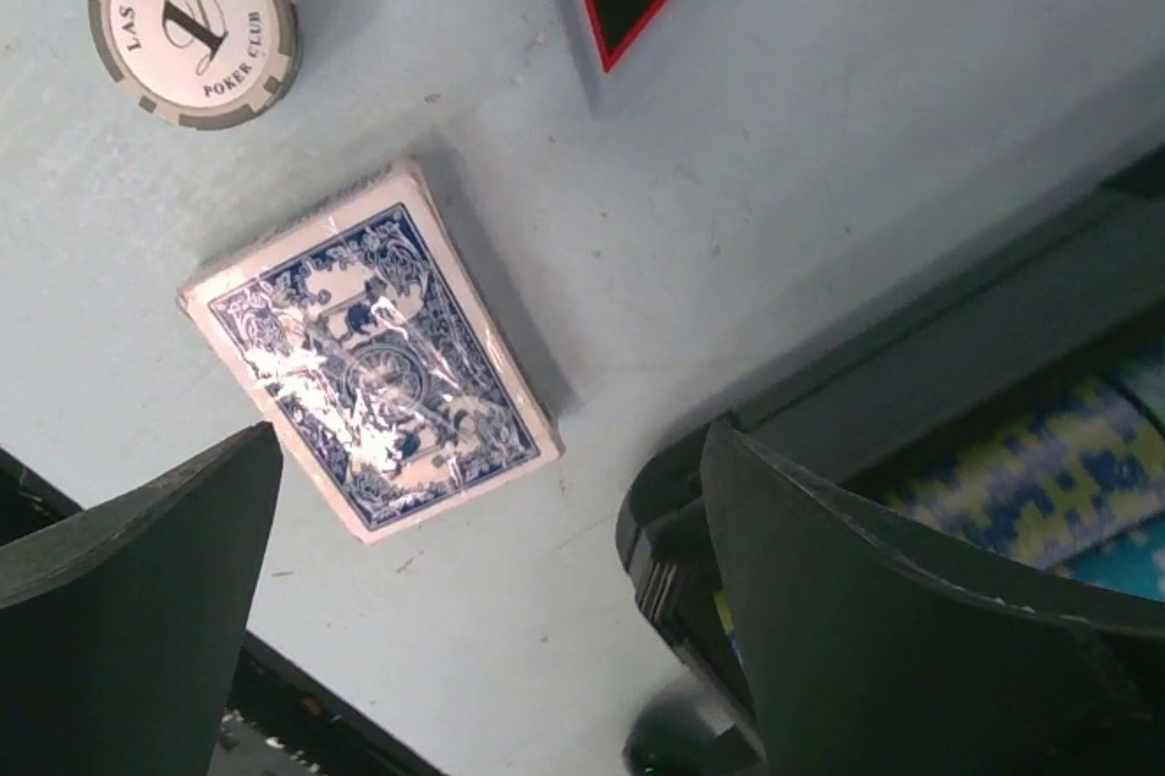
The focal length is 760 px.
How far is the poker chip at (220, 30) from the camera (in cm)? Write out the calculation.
True span ≈ 4.1 cm
Endpoints: (92, 30), (296, 30)
Apparent span = 296 - 92 = 204 px
Distance from the camera = focal length · true span / apparent span = 760 · 4.1 / 204 = 15.3 cm
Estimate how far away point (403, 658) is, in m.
0.266
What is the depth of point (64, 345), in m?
0.207
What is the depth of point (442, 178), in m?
0.196
